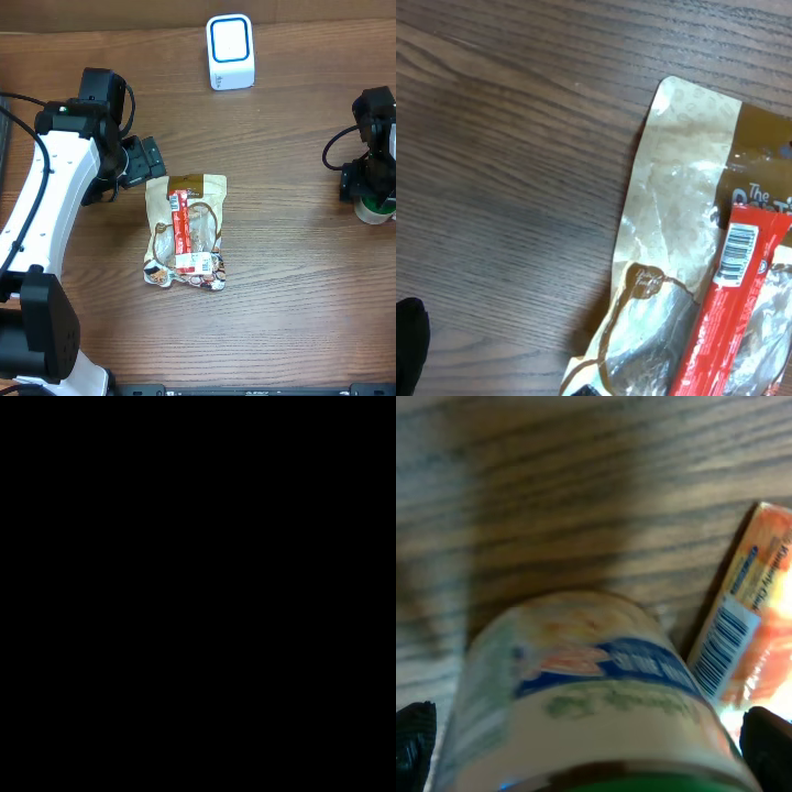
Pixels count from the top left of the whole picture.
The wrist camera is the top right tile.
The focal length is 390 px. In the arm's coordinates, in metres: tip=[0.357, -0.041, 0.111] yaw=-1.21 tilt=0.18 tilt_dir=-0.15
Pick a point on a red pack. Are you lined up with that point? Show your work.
Red pack: pixel (740, 255)
Spot straight below the gripper: (604, 180)
Gap right in the picture: about 0.065 m
Gap up in the picture: about -0.028 m
Picture right, in the arm's axes = (cos(yaw), sin(yaw)) = (cos(-1.21), sin(-1.21)) = (0.353, -0.936)
Picture up, in the arm's axes = (-sin(yaw), cos(yaw)) = (0.936, 0.353)
Move = gap right * picture right + gap up * picture up = 0.065 * (0.353, -0.936) + (-0.028) * (0.936, 0.353) = (-0.003, -0.071) m
New position = tip + move = (0.357, -0.041) + (-0.003, -0.071) = (0.354, -0.112) m
Distance to move = sqrt((-0.003)^2 + (-0.071)^2) = 0.071 m
Lined up (within 0.02 m)? 0.071 >= 0.02, so no
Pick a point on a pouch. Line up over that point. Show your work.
Pouch: pixel (683, 195)
Spot straight below the gripper: (604, 180)
Gap right in the picture: about 0.040 m
Gap up in the picture: about -0.003 m
Picture right, in the arm's axes = (cos(yaw), sin(yaw)) = (cos(-1.21), sin(-1.21)) = (0.353, -0.936)
Picture up, in the arm's axes = (-sin(yaw), cos(yaw)) = (0.936, 0.353)
Move = gap right * picture right + gap up * picture up = 0.040 * (0.353, -0.936) + (-0.003) * (0.936, 0.353) = (0.011, -0.038) m
New position = tip + move = (0.357, -0.041) + (0.011, -0.038) = (0.368, -0.079) m
Distance to move = sqrt(0.011^2 + (-0.038)^2) = 0.040 m
Already lined up (within 0.02 m)? 0.040 >= 0.02, so no
